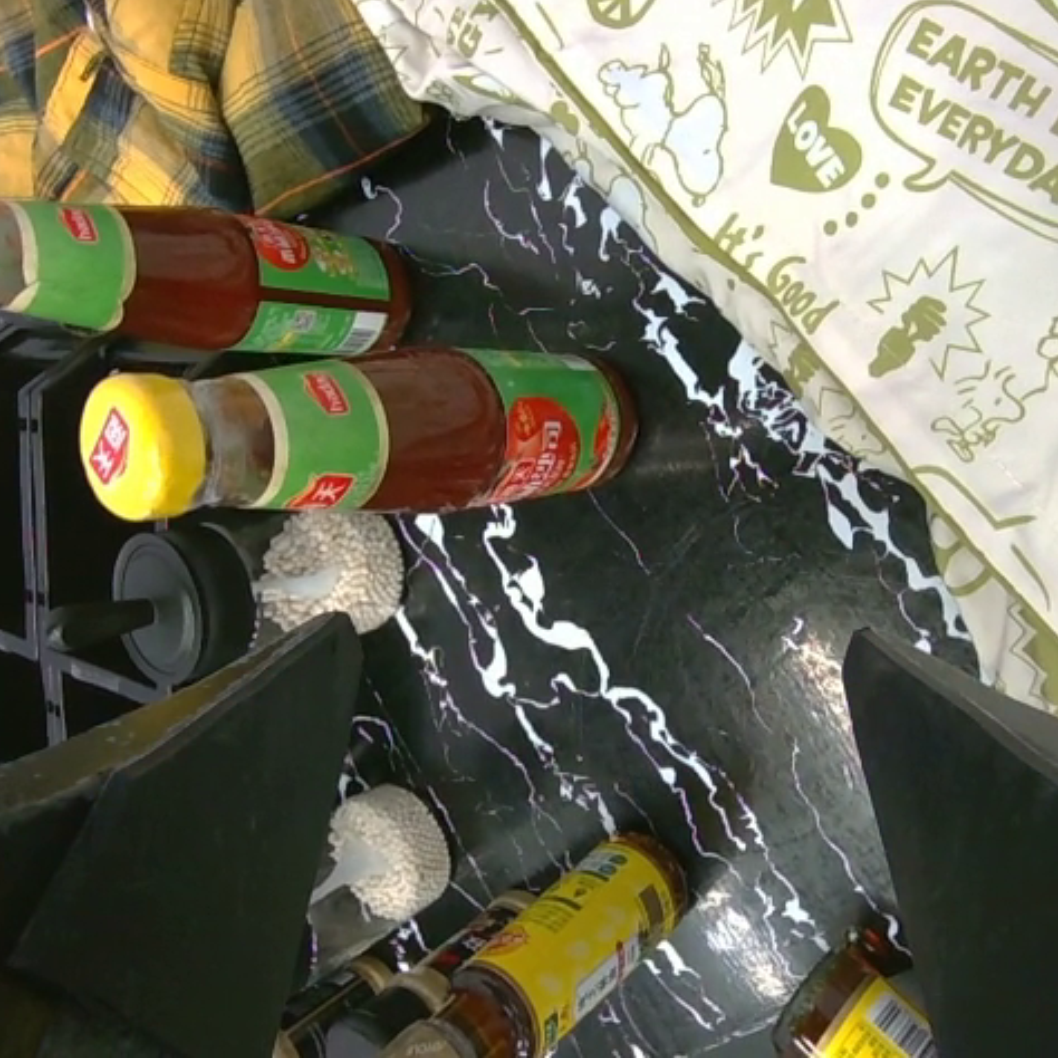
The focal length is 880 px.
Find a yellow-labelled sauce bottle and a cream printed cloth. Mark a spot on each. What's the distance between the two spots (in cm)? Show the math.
Yellow-labelled sauce bottle: at (576, 945), depth ~ 29.6 cm
Cream printed cloth: at (998, 215), depth ~ 21.9 cm
Difference in the image plane ~ 24.6 cm
Depth difference = 29.6 - 21.9 = 7.7 cm
Straight-line distance = sqrt(difference in the image plane**2 + depth difference**2) = sqrt(24.6**2 + 7.7**2) = 25.8 cm
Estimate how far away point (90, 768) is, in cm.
8.3
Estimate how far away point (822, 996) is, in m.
0.29
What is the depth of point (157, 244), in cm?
29.6
